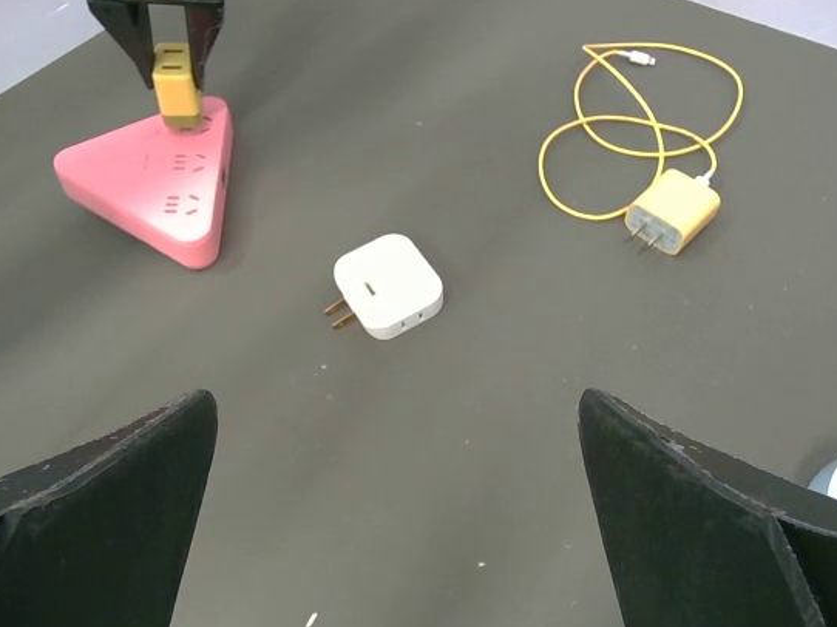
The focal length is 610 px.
(1) If a person has spotted the white adapter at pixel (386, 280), is looking rightward in the picture the right advice for finding the plug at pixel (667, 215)?
Solution: yes
(2) Reading the photo left to right like a line of English text, do you come to the plug before or after the photo's centre?
Solution: after
